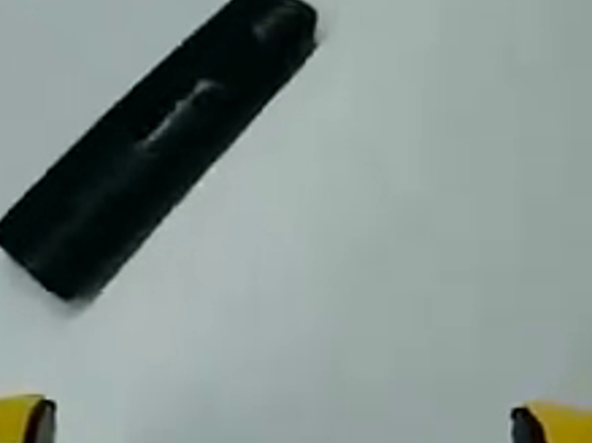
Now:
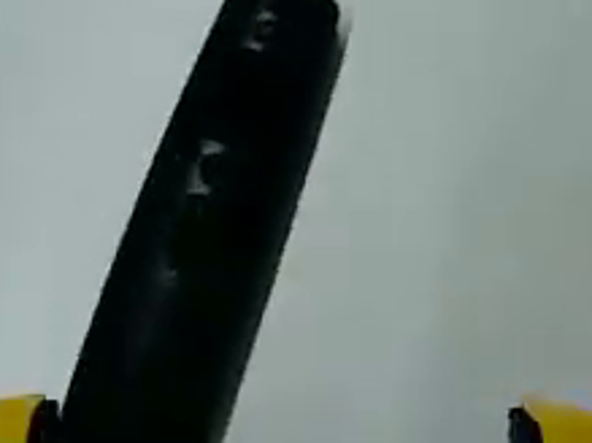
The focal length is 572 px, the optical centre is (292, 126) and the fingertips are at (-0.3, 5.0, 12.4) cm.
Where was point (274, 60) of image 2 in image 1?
[262, 39]
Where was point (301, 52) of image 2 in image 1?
[283, 39]
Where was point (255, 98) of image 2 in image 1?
[239, 59]
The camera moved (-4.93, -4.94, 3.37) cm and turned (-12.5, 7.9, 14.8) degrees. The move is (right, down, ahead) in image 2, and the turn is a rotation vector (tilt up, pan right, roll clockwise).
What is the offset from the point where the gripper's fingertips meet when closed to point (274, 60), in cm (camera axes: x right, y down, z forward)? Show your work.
In image 1: (262, 39)
Lens distortion: small
Corrected for the turn = (262, 39) rotated by (12.5, -7.9, -14.8) degrees = (138, -75)
Parallax in x = 138 − 274 = -136 px
Pixels from centre = 138 − 292 = -154 px
Depth = (focal length × move right − pixels from centre × move ahead) ÷ parallax = (572 × (-4.93) − (-154) × 3.37) ÷ (-136) = (-2819.96 − (-518.98)) ÷ (-136) = -2300.98 ÷ (-136) = 16.9 cm
Right of the camera = (x − centre x) × depth ÷ focal length = (274 − 292) × 16.9 ÷ 572 = -0.5 cm
Down from the camera = (y − centre y) × depth ÷ focal length = (60 − 126) × 16.9 ÷ 572 = -1.9 cm
From the fingertips = (right, down, depth) − fingertips = (-0.5, -1.9, 16.9) − (-0.3, 5.0, 12.4) = (-0.2, -6.9, 4.5) cm
Between the fingers? no
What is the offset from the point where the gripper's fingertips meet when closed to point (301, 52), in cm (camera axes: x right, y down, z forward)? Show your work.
In image 1: (283, 39)
Lens distortion: small
Corrected for the turn = (283, 39) rotated by (12.5, -7.9, -14.8) degrees = (160, -80)
Parallax in x = 160 − 301 = -141 px
Pixels from centre = 160 − 292 = -132 px
Depth = (focal length × move right − pixels from centre × move ahead) ÷ parallax = (572 × (-4.93) − (-132) × 3.37) ÷ (-141) = (-2819.96 − (-444.84)) ÷ (-141) = -2375.12 ÷ (-141) = 16.8 cm
Right of the camera = (x − centre x) × depth ÷ focal length = (301 − 292) × 16.8 ÷ 572 = 0.3 cm
Down from the camera = (y − centre y) × depth ÷ focal length = (52 − 126) × 16.8 ÷ 572 = -2.2 cm
From the fingertips = (right, down, depth) − fingertips = (0.3, -2.2, 16.8) − (-0.3, 5.0, 12.4) = (0.6, -7.2, 4.4) cm
Between the fingers? no
